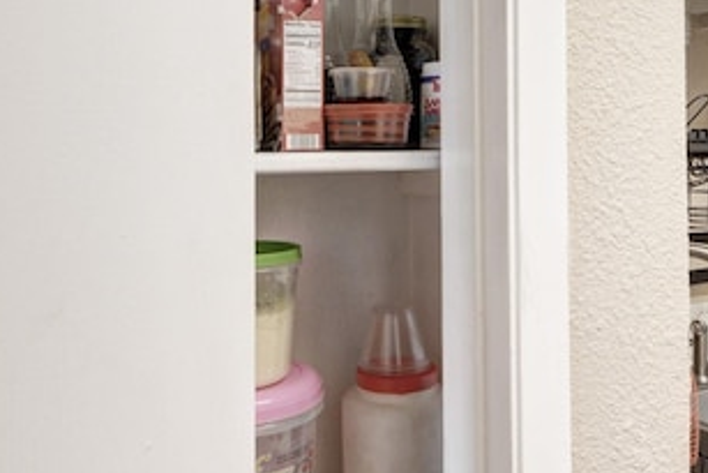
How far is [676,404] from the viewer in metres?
0.75

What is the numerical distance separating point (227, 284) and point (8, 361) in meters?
0.10

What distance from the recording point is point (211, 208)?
0.38 metres

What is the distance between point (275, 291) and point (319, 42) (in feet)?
0.78

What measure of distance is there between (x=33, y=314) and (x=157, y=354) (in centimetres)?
6

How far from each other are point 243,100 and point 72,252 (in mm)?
107

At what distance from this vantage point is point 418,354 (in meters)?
0.83

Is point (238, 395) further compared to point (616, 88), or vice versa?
point (616, 88)

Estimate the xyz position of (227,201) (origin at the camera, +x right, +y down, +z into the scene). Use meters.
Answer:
(-0.06, -0.02, 0.38)

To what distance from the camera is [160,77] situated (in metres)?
0.36

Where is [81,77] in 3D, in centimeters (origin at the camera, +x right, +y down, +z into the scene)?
(-12, -7, 35)

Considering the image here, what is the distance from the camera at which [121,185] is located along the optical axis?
354 mm

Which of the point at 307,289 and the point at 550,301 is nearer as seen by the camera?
the point at 550,301

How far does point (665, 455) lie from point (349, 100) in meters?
0.46

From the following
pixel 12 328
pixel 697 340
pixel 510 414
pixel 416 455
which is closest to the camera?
pixel 12 328

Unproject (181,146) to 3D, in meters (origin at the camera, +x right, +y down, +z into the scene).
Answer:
(-0.08, -0.04, 0.37)

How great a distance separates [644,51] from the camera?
0.71 meters

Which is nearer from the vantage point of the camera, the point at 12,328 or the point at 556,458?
the point at 12,328

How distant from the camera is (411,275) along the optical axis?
0.97 m

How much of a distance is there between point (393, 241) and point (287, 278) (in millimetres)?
246

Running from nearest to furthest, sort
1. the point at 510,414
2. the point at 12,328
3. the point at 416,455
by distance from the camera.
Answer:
the point at 12,328 < the point at 510,414 < the point at 416,455

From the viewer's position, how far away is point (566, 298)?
2.16 feet

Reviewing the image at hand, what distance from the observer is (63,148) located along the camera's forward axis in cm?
35
